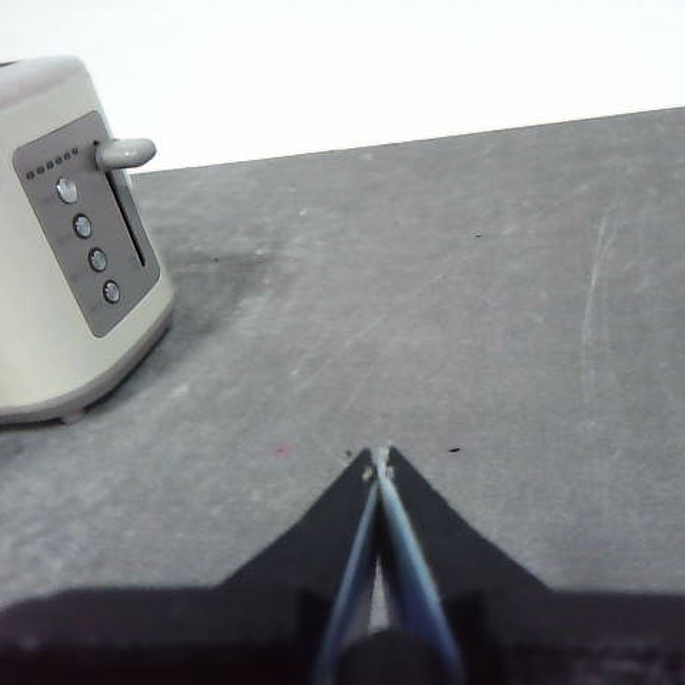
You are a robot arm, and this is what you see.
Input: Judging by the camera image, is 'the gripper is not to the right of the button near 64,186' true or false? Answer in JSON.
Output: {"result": "false"}
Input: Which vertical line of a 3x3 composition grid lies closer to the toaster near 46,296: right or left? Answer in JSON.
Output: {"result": "left"}
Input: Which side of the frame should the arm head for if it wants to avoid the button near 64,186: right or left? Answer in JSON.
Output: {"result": "right"}
